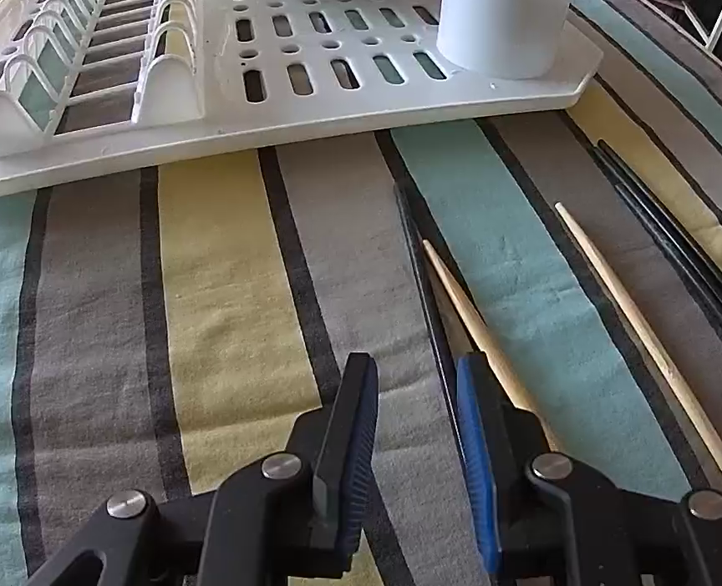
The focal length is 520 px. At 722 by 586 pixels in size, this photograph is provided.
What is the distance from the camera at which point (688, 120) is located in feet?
0.858

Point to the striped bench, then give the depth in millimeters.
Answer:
[94, 320], 162 millimeters

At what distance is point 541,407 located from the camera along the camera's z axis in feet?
0.508

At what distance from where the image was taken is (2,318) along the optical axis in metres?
0.157

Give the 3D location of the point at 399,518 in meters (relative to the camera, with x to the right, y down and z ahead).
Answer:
(0.009, 0.064, 0.134)

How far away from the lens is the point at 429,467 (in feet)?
0.471

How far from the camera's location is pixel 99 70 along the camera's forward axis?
0.238 meters

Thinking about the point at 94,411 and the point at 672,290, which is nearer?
the point at 94,411

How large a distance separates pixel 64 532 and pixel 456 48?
0.269 metres

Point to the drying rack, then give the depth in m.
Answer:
(295, 119), 0.212 m

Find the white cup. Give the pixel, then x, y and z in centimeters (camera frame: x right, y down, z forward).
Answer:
[504, 15], at (6.6, -13.2, 21.2)

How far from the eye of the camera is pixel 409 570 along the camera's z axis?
0.414ft

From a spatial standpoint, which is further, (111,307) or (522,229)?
(522,229)

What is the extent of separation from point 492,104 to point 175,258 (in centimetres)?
15.1

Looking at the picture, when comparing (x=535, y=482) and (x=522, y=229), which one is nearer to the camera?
(x=535, y=482)

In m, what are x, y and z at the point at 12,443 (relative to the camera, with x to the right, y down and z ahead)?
(-0.113, 0.051, 0.134)

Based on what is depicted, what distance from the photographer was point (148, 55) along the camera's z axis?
0.239 metres

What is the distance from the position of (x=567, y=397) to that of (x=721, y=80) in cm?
32.2

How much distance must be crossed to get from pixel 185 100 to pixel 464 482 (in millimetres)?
184

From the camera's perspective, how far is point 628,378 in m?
0.161
